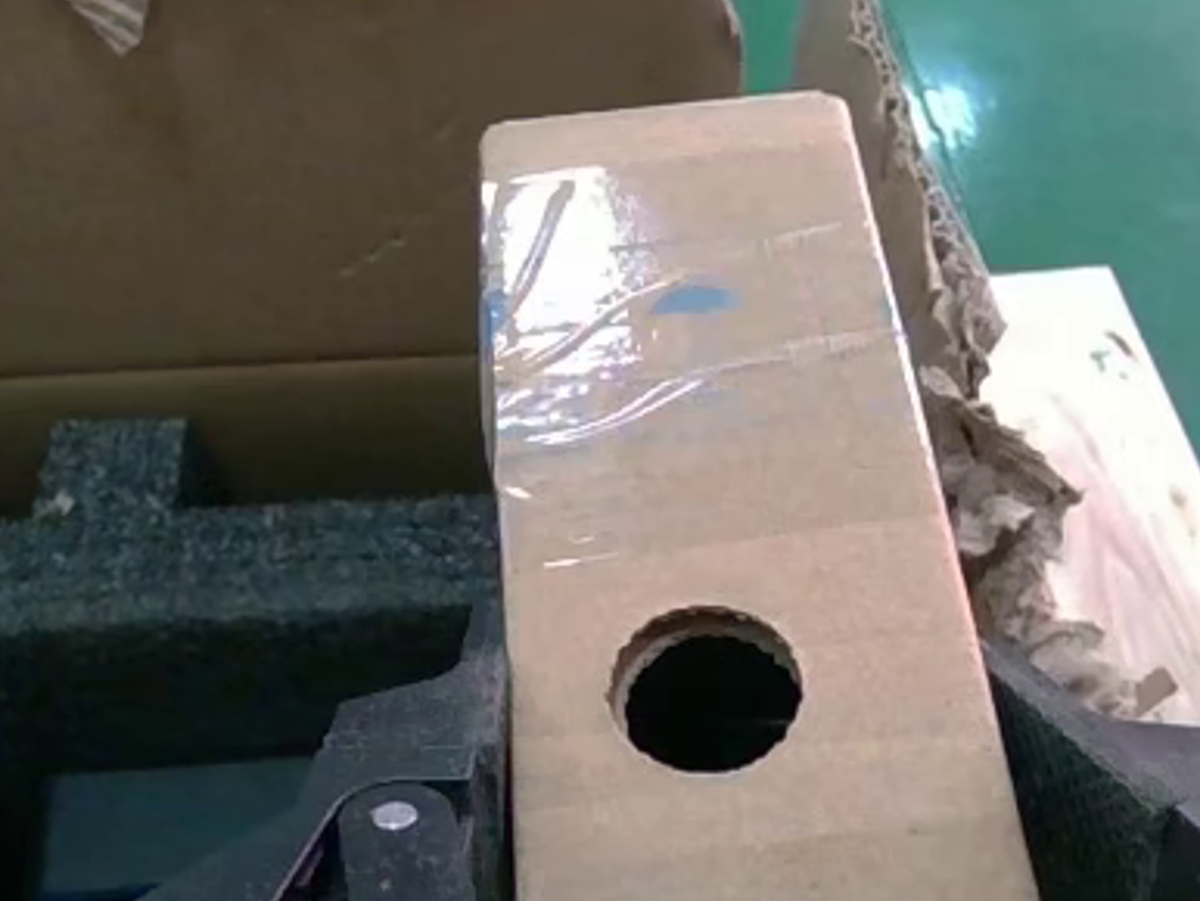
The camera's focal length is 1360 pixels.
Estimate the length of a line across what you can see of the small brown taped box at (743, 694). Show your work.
Physical span ≈ 4.8 cm
Edges: (515, 719), (979, 670)
Apparent span = sqrt((979 - 515)^2 + (719 - 670)^2) = 467 px
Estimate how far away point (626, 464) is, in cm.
15.3
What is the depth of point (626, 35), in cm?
33.6
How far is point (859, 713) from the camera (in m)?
0.138
